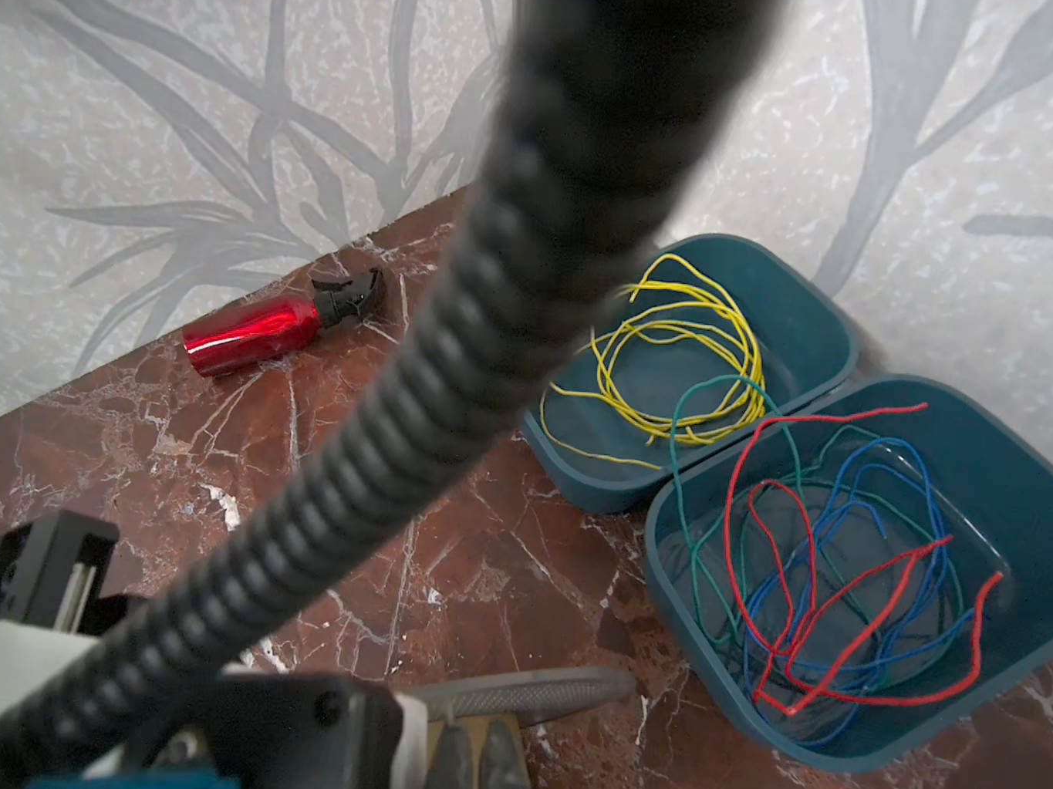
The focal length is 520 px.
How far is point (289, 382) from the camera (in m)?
0.488
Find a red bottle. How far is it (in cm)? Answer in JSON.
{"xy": [242, 334], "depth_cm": 47.0}
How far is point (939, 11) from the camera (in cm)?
30.5
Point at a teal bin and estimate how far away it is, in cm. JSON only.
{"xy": [808, 347], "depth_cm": 40.7}
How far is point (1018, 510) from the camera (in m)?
0.329
